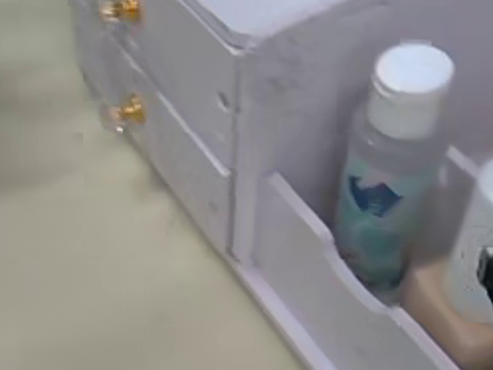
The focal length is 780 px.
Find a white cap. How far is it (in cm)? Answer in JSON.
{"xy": [412, 70], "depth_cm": 22.4}
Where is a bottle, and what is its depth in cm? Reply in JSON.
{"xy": [394, 139], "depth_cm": 23.4}
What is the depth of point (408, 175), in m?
0.239
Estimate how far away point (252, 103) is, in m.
0.251
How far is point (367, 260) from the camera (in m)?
0.272
